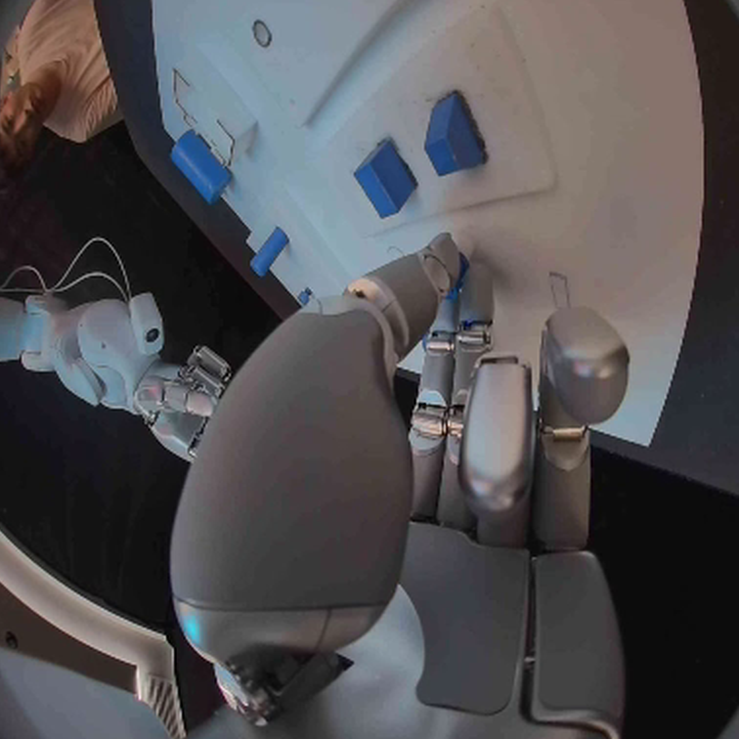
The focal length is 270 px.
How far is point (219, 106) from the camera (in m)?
0.119
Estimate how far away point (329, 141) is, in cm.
11.4
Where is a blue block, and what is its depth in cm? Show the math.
Pixel: (384, 174)
Edge pixels: (370, 154), (401, 204)
Size in the image = sqrt((401 - 370)^2 + (204 - 154)^2) = 59 px
Physical size: about 2.1 cm
Depth = focal length * physical size / size in the image = 270 * 2.1 / 59 = 9.6 cm
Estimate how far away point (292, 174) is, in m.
0.162
